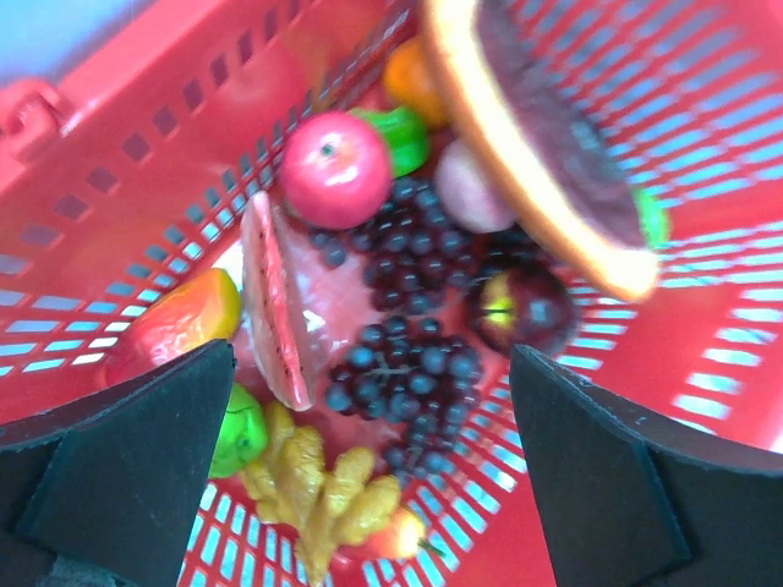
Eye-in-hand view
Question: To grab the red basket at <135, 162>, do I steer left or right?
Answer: Left

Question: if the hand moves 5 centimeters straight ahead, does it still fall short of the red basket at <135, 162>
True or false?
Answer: True

